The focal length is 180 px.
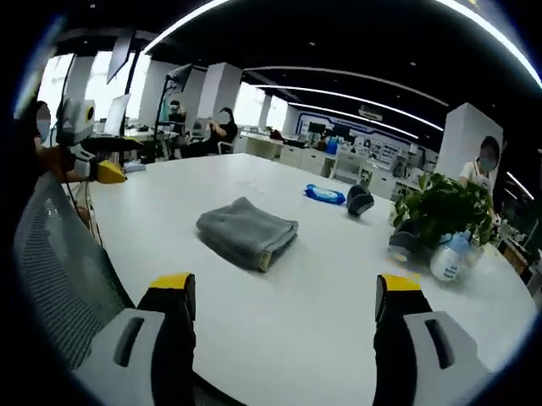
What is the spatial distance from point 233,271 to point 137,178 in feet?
1.916

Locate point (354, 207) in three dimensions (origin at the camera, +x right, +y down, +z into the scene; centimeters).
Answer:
(27.5, 3.6, 62.8)

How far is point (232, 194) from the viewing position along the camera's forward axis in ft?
2.007

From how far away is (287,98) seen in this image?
5.835 m

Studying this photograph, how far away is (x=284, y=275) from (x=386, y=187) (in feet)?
8.686

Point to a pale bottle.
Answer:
(448, 256)

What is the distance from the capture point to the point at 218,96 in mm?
3804

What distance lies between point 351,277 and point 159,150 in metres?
2.575

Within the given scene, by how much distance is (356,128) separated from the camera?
5.731 meters

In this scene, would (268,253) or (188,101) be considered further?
(188,101)

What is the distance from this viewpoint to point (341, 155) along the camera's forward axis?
2743 mm

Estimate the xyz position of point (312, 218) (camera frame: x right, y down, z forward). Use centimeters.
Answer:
(10.1, 6.6, 56.4)

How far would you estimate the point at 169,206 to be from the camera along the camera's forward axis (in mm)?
442

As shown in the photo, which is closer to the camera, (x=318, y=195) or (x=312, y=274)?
(x=312, y=274)

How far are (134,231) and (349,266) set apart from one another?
0.504 metres

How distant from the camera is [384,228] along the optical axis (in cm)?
59.2

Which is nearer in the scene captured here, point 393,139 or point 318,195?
point 318,195

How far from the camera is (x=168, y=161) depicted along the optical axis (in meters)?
0.828
